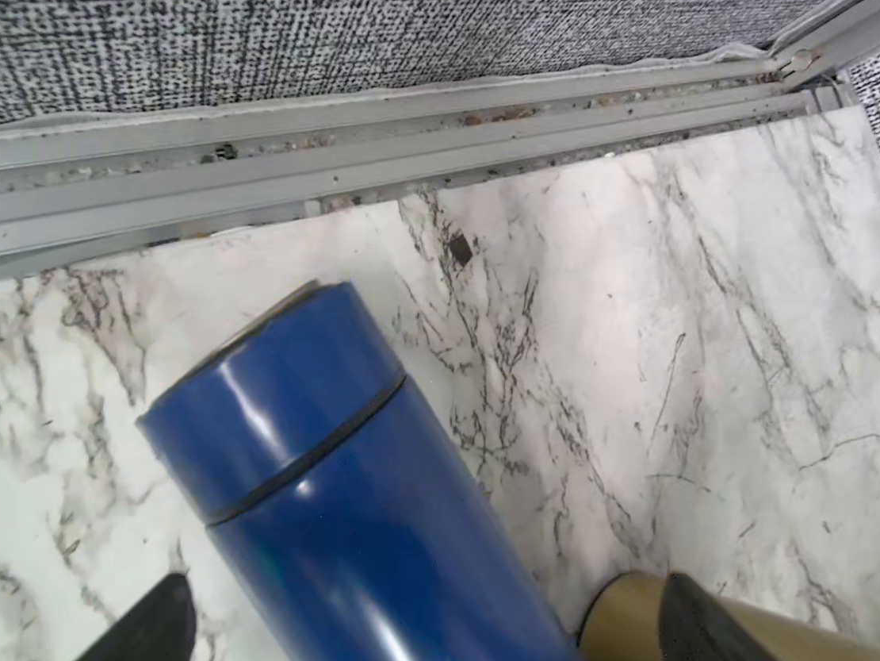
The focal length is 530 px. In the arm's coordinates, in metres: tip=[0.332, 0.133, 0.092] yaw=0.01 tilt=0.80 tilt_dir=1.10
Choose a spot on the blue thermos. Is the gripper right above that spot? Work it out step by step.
Blue thermos: pixel (380, 553)
Spot straight below the gripper: (364, 561)
Error right in the picture ≈ 0.004 m
Error up in the picture ≈ 0.002 m
Picture right, in the arm's axes = (cos(yaw), sin(yaw)) = (cos(0.01), sin(0.01)) = (1.000, 0.010)
Picture up, in the arm's axes = (-sin(yaw), cos(yaw)) = (-0.010, 1.000)
Move = error right × picture right + error up × picture up = 0.004 × (1.000, 0.010) + 0.002 × (-0.010, 1.000) = (0.004, 0.002) m
Goal = tip + move = (0.332, 0.133) + (0.004, 0.002) = (0.336, 0.135) m
Distance to move = √(0.004² + 0.002²) = 0.004 m
Lined up (within 0.02 m)? 0.004 < 0.02, so yes
